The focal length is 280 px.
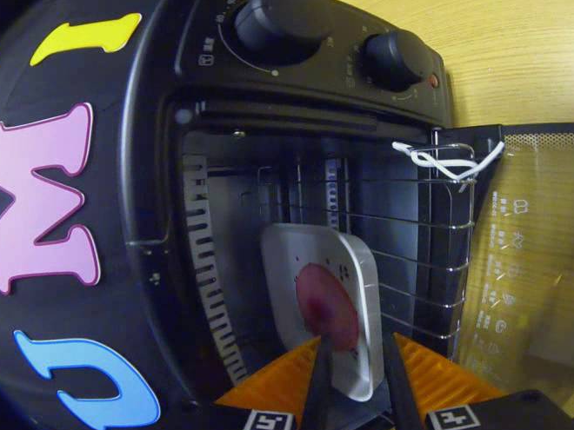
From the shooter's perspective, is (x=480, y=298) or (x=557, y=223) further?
(x=480, y=298)

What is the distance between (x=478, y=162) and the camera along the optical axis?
126 mm

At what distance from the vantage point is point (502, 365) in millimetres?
128

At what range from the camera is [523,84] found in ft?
0.373

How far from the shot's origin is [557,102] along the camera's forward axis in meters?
0.096

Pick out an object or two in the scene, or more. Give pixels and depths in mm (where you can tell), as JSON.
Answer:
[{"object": "food", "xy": [325, 305]}, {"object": "rack", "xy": [419, 248], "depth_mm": 162}, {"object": "oven", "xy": [314, 57]}]

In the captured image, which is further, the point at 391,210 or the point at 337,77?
the point at 391,210

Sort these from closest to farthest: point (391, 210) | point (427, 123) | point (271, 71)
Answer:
point (271, 71) → point (427, 123) → point (391, 210)

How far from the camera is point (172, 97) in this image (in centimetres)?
8.8

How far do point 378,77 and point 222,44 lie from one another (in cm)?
7.6

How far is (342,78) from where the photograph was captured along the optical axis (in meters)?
0.109

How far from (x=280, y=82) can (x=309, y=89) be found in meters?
0.013

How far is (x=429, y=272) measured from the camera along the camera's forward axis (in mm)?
156

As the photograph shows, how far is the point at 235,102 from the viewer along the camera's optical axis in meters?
0.098

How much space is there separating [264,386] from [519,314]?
16.5 centimetres

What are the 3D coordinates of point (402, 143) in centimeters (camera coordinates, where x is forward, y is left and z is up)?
(13.8, -6.1, 4.5)

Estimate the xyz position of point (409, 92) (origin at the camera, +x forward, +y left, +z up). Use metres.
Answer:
(0.127, -0.062, 0.077)
